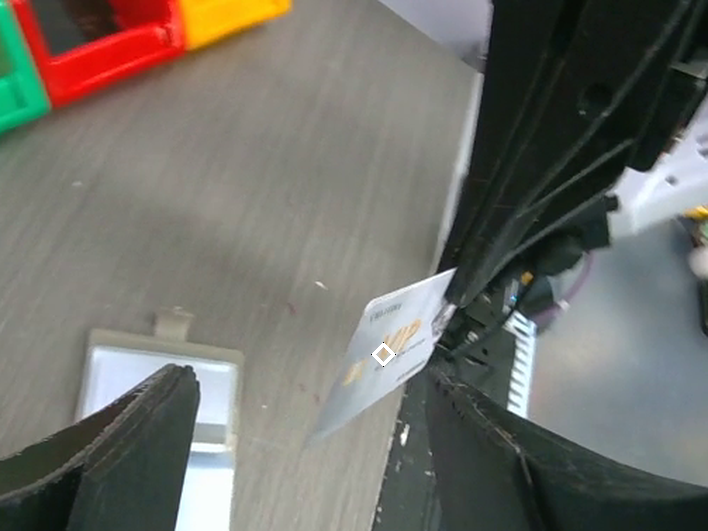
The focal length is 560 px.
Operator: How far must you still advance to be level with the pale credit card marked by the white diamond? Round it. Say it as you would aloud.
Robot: Two centimetres.
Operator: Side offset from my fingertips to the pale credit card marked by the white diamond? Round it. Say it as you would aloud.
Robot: Two centimetres to the right.
